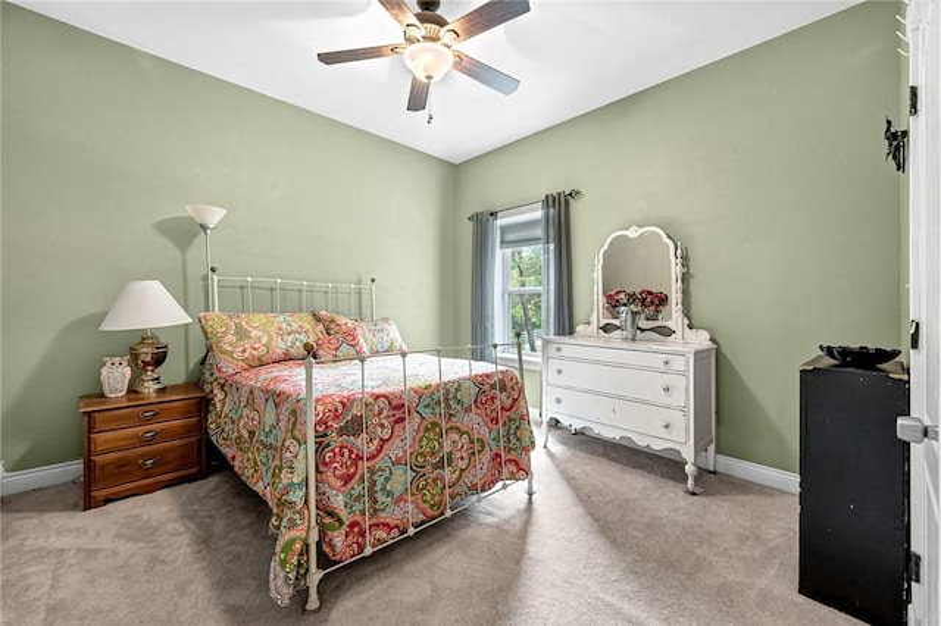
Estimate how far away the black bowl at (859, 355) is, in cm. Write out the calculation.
Endpoints: (819, 351), (901, 353)
Physical size: about 30.7 cm
Size in the image = sqrt((901 - 819)^2 + (353 - 351)^2) = 82 px
Focal length: about 410 px
Depth = focal length * physical size / size in the image = 410 * 30.7 / 82 = 153.5 cm
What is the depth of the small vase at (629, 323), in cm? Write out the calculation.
Endpoints: (628, 306), (628, 340)
Physical size: about 25.1 cm
Size in the image = 340 - 306 = 34 px
Depth = focal length * physical size / size in the image = 410 * 25.1 / 34 = 302.7 cm
